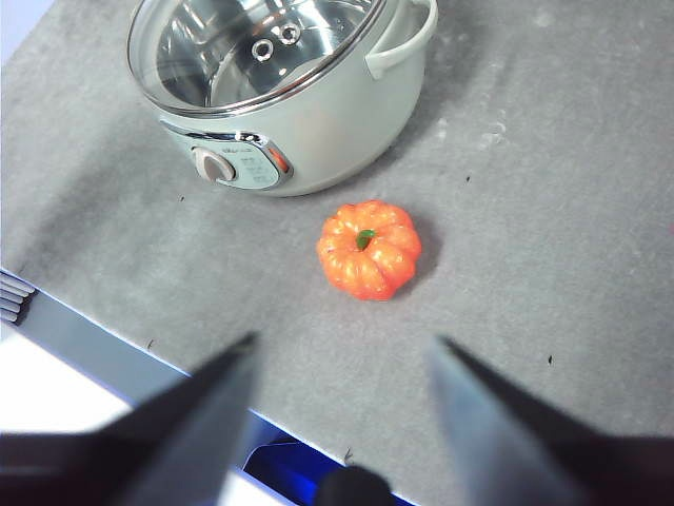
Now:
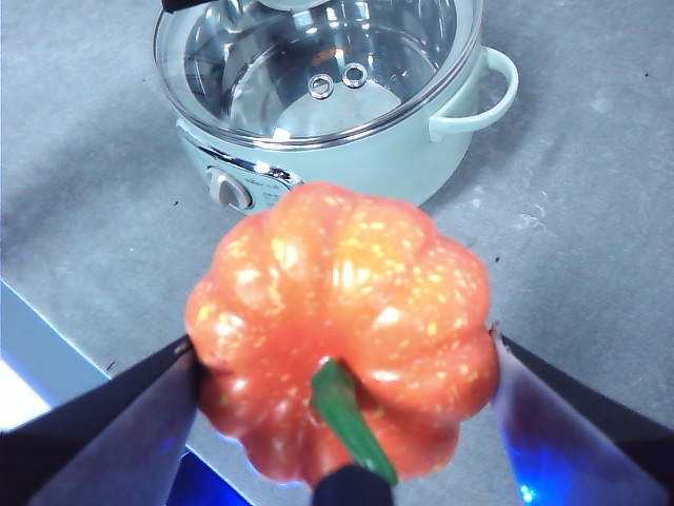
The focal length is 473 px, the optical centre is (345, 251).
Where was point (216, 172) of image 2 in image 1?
[199, 151]
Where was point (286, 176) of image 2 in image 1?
[256, 138]
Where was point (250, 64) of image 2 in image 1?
[220, 62]
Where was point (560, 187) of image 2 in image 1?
[517, 101]
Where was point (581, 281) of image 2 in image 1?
[548, 179]
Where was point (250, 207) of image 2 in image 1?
[235, 177]
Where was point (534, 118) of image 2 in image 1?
[484, 47]
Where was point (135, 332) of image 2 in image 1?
[166, 312]
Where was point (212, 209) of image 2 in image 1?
[212, 196]
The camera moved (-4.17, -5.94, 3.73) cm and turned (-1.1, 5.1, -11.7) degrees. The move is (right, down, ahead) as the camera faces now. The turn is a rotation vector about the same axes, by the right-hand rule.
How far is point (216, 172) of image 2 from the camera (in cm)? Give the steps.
In image 1: (199, 151)
Lens distortion: small
With the camera's turn undone = (199, 151) rotated by (1.1, -5.1, 11.7) degrees = (176, 105)
Shift in y = 105 − 172 = -67 px
Pixels from centre = 105 − 251 = -146 px
Depth = (focal length × move down − pixels from centre × move ahead) ÷ shift = (473 × (-5.94) − (-146) × 3.73) ÷ (-67) = (-2809.62 − (-544.58)) ÷ (-67) = -2265.04 ÷ (-67) = 33.8 cm
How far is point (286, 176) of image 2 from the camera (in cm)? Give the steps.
In image 1: (256, 138)
Lens distortion: small
With the camera's turn undone = (256, 138) rotated by (1.1, -5.1, 11.7) degrees = (238, 106)
Shift in y = 106 − 176 = -70 px
Pixels from centre = 106 − 251 = -145 px
Depth = (focal length × move down − pixels from centre × move ahead) ÷ shift = (473 × (-5.94) − (-145) × 3.73) ÷ (-70) = (-2809.62 − (-540.85)) ÷ (-70) = -2268.77 ÷ (-70) = 32.4 cm
